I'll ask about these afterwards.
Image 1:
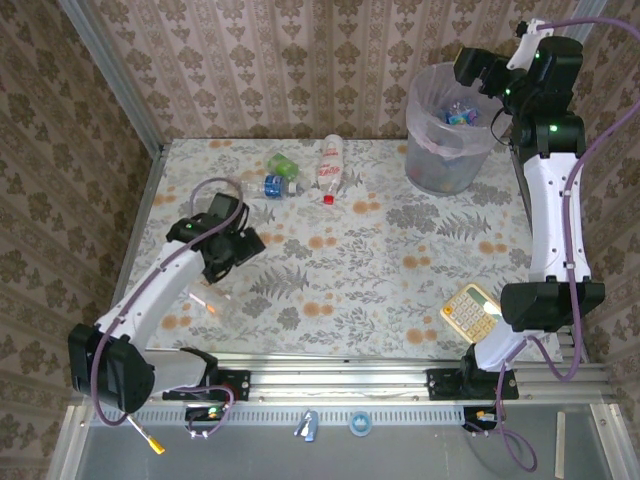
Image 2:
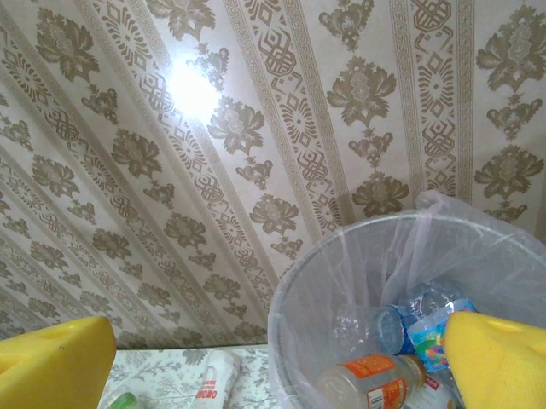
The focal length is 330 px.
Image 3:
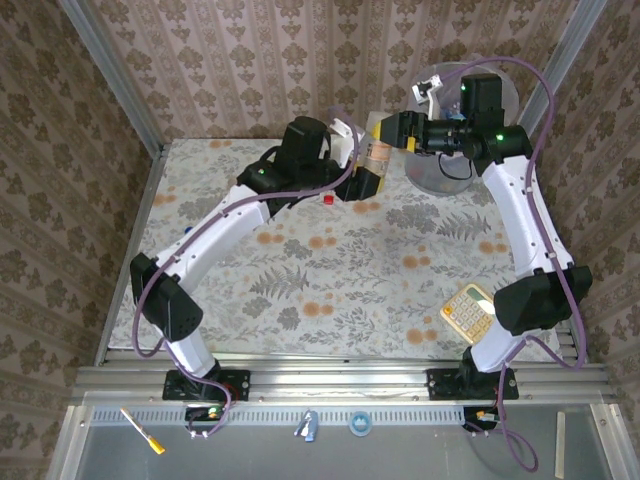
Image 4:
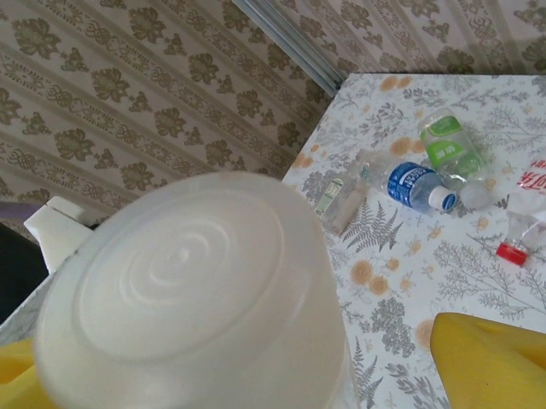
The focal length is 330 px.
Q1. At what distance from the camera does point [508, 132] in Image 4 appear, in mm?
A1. about 468 mm

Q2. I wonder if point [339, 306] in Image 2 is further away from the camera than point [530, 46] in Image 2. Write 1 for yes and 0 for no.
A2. 1

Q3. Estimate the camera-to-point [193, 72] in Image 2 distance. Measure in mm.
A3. about 348 mm

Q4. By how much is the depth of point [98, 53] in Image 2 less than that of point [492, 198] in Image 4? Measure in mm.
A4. 98 mm

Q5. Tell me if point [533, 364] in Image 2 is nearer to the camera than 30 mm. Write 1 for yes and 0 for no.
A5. 0

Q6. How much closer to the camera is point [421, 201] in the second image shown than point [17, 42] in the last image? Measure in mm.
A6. 174 mm

